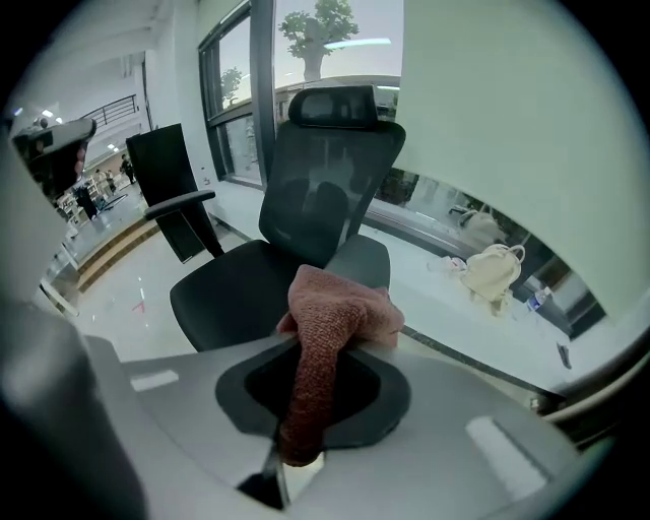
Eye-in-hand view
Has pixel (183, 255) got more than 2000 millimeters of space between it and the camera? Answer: No.
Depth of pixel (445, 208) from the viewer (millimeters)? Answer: Roughly 733 millimeters from the viewpoint.
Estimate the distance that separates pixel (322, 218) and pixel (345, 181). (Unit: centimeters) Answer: About 15.7 centimeters, straight-line.
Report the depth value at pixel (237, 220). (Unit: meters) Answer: I'd estimate 1.217 meters.
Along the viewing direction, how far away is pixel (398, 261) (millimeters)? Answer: It's about 657 millimeters away.
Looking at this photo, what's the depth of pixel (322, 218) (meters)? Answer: Pixel (322, 218) sits about 0.553 meters away.
